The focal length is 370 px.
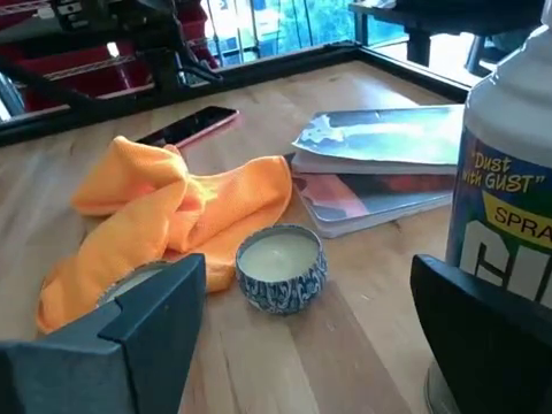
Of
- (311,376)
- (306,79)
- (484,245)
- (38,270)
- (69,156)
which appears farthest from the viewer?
(306,79)

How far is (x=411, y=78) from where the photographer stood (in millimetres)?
590

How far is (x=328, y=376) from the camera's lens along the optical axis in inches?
8.18

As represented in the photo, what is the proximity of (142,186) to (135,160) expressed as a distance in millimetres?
26

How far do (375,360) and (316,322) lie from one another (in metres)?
0.044

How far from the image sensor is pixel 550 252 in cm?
9.1

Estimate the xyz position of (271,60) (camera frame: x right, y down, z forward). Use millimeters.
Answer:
(-8, -297, 754)

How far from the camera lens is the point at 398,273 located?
0.262 meters

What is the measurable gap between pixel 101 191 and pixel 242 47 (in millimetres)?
3117

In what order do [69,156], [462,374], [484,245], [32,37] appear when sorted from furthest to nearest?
[32,37]
[69,156]
[484,245]
[462,374]

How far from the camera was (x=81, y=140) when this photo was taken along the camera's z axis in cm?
60.2

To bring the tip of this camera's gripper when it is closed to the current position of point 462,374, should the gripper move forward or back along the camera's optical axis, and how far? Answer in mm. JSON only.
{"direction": "back", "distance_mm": 28}

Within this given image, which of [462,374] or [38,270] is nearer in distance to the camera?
[462,374]

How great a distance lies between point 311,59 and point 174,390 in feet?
2.390

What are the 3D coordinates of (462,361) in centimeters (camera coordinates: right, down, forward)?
(4.1, 3.4, 8.1)

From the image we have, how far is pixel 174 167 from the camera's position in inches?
12.62

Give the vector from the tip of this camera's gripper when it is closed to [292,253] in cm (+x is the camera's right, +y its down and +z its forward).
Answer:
(-0.1, 1.3, 14.4)

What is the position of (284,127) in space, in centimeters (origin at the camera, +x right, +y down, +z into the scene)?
(1.2, -11.0, 51.5)

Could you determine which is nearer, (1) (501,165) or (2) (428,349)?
(1) (501,165)

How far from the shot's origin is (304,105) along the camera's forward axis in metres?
0.572

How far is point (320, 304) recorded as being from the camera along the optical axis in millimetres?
251

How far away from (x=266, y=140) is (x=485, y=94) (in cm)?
39.5

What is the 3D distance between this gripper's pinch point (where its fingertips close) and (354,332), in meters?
0.138

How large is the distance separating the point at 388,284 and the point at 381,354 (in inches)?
2.16

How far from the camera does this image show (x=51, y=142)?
0.620 metres

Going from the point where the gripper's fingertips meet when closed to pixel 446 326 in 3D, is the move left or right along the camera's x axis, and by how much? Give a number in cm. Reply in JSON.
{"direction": "right", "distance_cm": 2.8}

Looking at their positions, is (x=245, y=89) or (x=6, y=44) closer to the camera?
(x=245, y=89)
